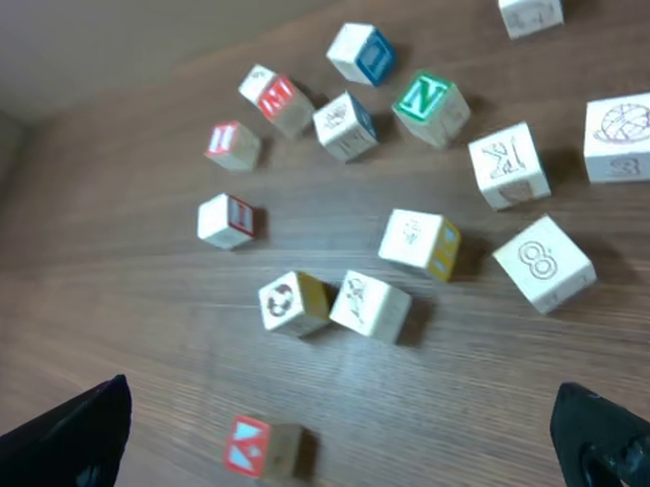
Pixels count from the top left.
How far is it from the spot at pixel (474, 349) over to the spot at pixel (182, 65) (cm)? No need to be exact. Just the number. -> 47
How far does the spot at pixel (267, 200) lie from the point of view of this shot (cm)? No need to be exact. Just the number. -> 35
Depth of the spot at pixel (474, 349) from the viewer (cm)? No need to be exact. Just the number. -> 22
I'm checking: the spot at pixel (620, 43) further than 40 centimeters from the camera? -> No
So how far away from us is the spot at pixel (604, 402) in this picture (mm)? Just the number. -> 79
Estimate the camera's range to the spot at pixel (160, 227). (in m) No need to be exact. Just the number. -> 0.44
